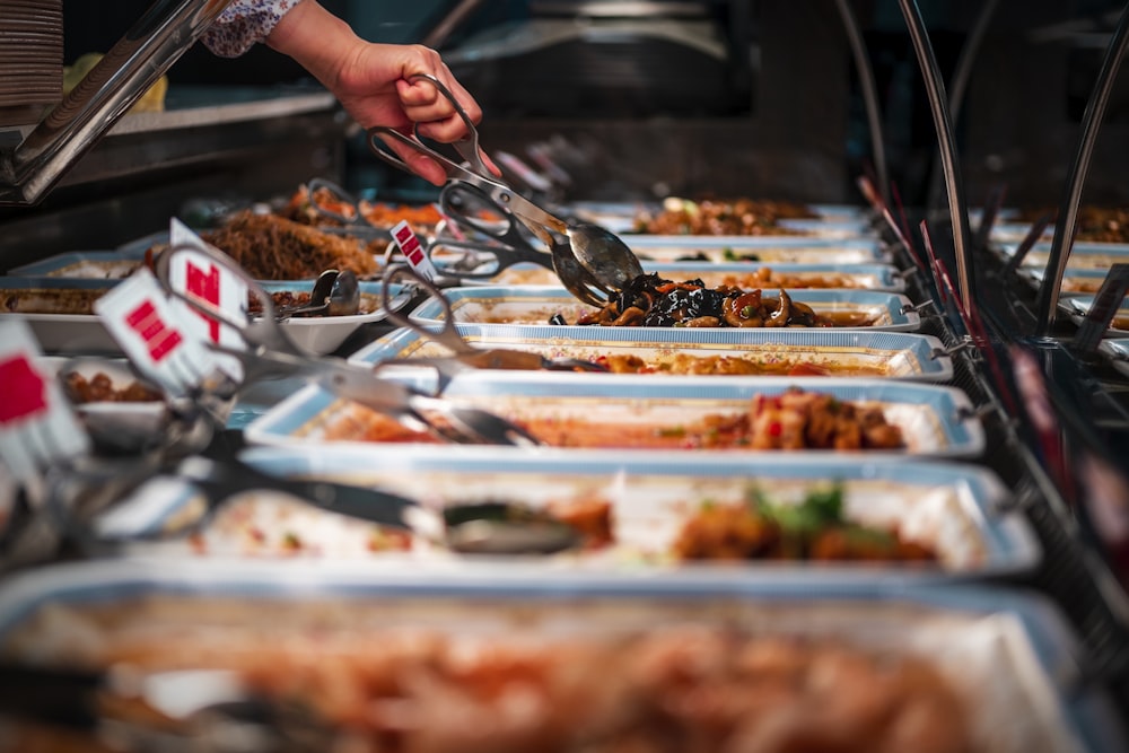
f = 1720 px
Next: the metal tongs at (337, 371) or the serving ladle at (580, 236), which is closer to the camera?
the metal tongs
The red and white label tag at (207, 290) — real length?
0.090 m
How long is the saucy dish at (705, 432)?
0.305 m
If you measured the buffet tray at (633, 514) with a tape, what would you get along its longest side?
0.421 m
